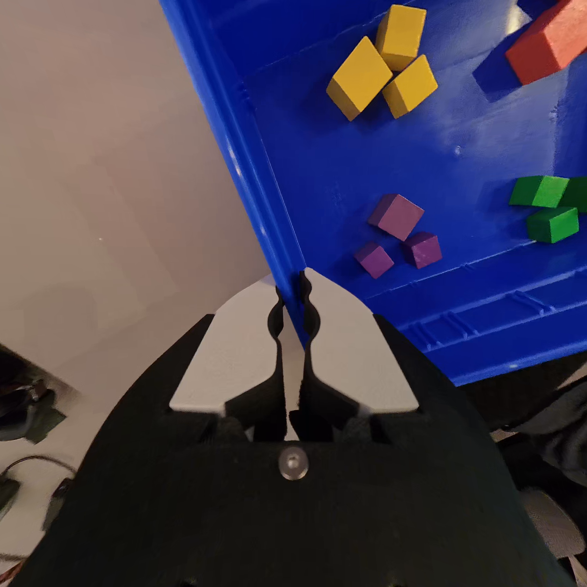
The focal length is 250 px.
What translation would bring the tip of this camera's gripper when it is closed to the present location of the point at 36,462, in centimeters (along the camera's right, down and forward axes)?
(-37.2, 25.4, 21.3)

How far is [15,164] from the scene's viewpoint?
17.2 centimetres

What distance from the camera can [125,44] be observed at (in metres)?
0.150

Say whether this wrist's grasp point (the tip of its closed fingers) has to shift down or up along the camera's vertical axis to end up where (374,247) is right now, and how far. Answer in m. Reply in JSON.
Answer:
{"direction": "up", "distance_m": 0.024}

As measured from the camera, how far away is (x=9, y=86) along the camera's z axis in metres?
0.154

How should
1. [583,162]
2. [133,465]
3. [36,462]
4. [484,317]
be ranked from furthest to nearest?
[36,462]
[583,162]
[484,317]
[133,465]

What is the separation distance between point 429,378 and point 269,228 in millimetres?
85

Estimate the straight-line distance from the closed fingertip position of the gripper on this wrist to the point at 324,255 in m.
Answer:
0.070

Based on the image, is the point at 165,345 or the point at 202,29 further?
the point at 165,345

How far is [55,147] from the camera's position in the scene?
169 mm

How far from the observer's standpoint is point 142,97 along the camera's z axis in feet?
0.528

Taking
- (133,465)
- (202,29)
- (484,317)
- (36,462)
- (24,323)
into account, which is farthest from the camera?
(36,462)

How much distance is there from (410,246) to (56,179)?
0.263 m

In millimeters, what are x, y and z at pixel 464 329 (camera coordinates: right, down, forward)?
(112, 24, 161)

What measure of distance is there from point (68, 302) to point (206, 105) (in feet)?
0.726

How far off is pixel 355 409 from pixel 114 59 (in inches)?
9.18

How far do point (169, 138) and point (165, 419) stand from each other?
0.607ft

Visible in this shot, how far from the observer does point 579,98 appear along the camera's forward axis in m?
0.170

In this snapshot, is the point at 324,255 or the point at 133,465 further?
the point at 324,255

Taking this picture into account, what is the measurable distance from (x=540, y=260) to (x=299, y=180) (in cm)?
19.0

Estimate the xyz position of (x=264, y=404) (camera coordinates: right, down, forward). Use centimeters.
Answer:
(-0.8, 3.2, 7.1)

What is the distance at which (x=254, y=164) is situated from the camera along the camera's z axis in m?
0.125

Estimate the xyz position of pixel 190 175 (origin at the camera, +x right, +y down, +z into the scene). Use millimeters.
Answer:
(-75, -86, 181)

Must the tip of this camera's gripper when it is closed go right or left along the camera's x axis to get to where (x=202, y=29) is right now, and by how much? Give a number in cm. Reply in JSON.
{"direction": "left", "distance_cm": 3.8}

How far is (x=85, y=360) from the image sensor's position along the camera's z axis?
0.239 meters

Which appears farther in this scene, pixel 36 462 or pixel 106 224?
pixel 36 462

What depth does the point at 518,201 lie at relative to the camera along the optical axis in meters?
0.187
